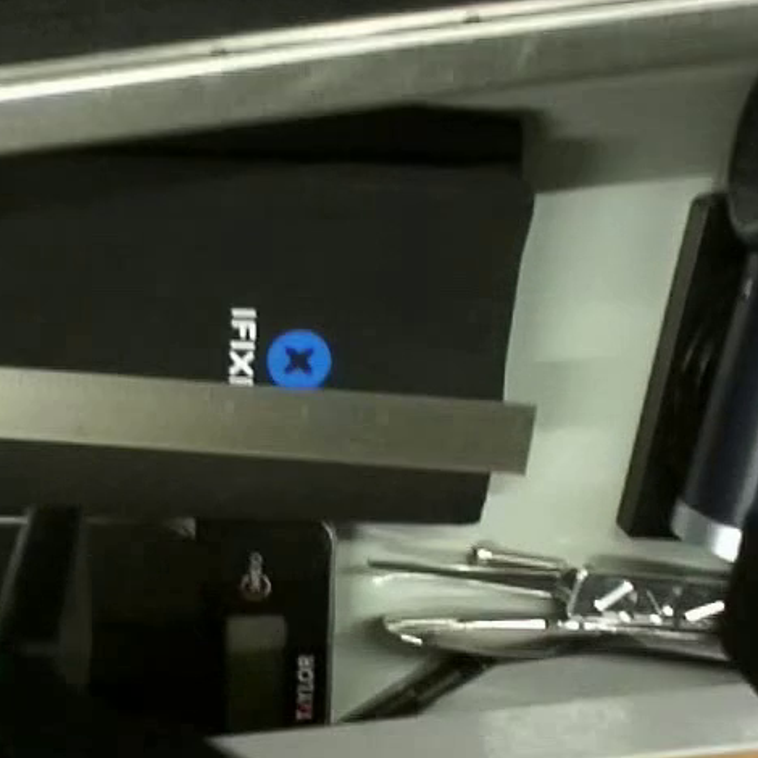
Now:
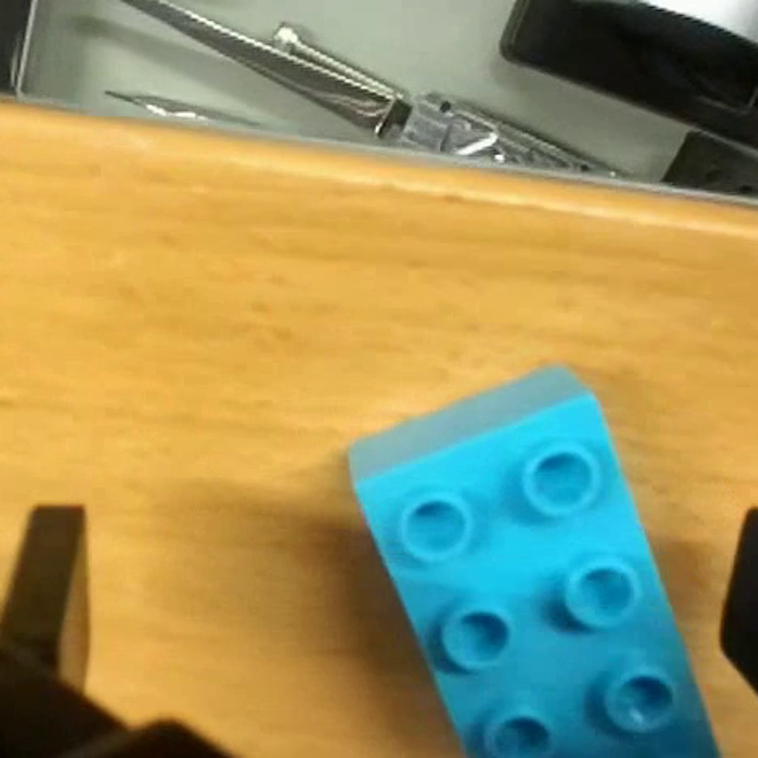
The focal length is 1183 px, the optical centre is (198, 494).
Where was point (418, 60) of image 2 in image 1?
[571, 544]
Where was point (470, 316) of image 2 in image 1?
out of view
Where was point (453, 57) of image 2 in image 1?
[593, 538]
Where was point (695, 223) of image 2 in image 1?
out of view
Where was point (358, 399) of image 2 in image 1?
out of view
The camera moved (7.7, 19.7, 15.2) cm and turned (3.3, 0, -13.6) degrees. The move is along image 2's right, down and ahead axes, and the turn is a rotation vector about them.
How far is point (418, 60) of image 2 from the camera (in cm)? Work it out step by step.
Match in image 1: (571, 544)
Lens distortion: small
Corrected for the turn = (571, 544) rotated by (-3.3, 0, 13.6) degrees = (543, 699)
Disparity in y = 699 - 60 = 639 px
Pixels from centre = 699 - 494 = 205 px
Depth = (focal length * move down - pixels from centre * move ahead) / disparity = (1183 * 19.7 - 205 * 15.2) / 639 = (23305.1 - 3116) / 639 = 20189.1 / 639 = 31.6 cm
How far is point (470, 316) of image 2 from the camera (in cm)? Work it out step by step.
Match in image 1: out of view, so can't triangulate
Depth ≈ 16.8 cm
